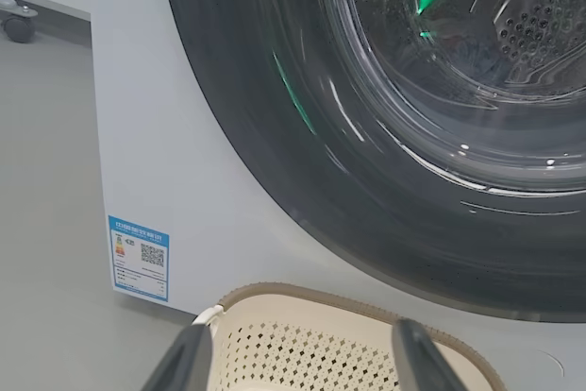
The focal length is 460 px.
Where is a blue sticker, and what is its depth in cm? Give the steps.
Location: (138, 258)
Endpoints: (111, 259), (169, 259)
Span in pixels = 169 − 111 = 58 px
Real span ≈ 6.0 cm
Distance from the camera = focal length × real span ÷ span in pixels = 460 × 6.0 ÷ 58 = 47.6 cm
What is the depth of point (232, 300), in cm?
39.6
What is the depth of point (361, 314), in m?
0.420
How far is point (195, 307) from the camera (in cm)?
49.3
